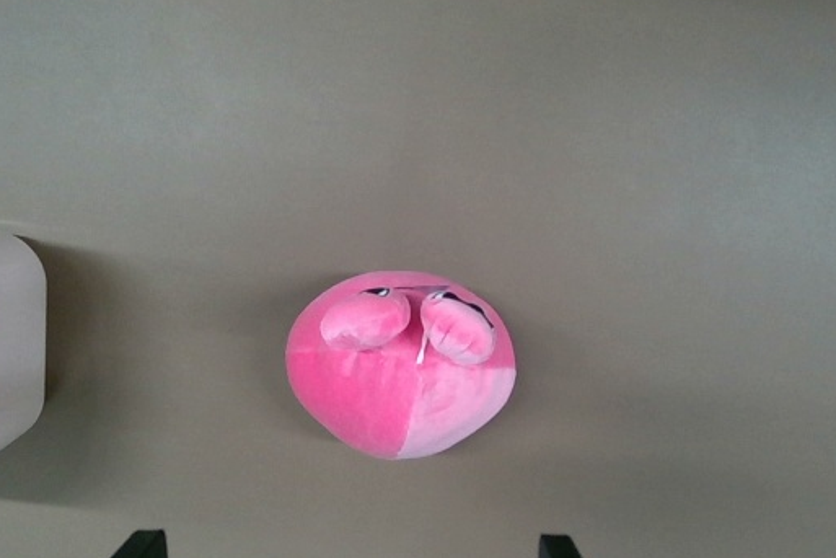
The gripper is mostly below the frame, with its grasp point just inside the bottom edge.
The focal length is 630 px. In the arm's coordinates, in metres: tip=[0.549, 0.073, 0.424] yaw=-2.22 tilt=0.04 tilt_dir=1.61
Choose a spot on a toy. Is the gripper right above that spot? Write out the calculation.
Toy: at (401, 376)
Spot straight below the gripper: (394, 350)
Error right in the image: about 0.005 m
Error up in the image: about -0.018 m
Image right, in the arm's axes = (cos(yaw), sin(yaw)) = (cos(-2.22), sin(-2.22)) = (-0.605, -0.797)
Image up, in the arm's axes = (-sin(yaw), cos(yaw)) = (0.797, -0.605)
Move = error right * image right + error up * image up = 0.005 * (-0.605, -0.797) + (-0.018) * (0.797, -0.605) = (-0.017, 0.007) m
Target = tip + move = (0.549, 0.073) + (-0.017, 0.007) = (0.532, 0.080) m
Length of the move = sqrt((-0.017)^2 + 0.007^2) = 0.018 m
Lined up (within 0.02 m)? 0.018 < 0.02, so yes
